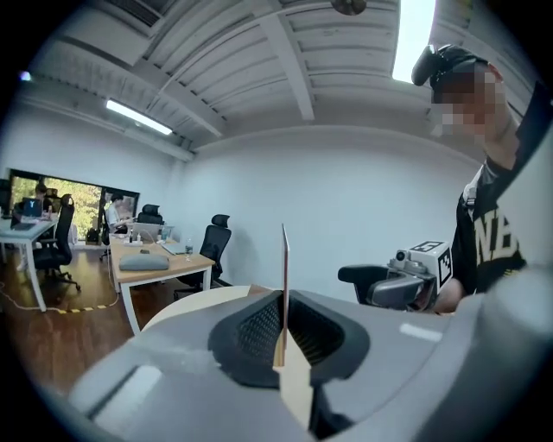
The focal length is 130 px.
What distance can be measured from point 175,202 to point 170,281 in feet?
6.185

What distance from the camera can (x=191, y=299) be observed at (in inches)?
20.63

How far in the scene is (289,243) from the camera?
156.4 cm

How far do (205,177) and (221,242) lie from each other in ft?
4.910

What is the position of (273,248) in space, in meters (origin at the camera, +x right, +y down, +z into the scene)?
(-0.095, 0.295, 1.641)

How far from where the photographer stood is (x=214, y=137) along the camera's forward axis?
2.096m

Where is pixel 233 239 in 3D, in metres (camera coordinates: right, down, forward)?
(-0.702, 0.217, 1.877)

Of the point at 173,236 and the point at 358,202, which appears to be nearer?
the point at 358,202

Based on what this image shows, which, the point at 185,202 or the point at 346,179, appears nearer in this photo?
the point at 346,179

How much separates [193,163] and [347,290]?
358.6cm

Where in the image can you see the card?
[286,278]

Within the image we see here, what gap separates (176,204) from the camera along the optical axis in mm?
2592

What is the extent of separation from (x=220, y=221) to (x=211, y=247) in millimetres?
360

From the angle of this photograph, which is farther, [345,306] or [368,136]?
[368,136]

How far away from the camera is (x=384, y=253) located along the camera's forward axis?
3.860 feet

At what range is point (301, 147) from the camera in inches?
61.16

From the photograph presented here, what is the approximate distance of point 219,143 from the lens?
2.106m

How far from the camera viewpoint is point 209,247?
1.569 m
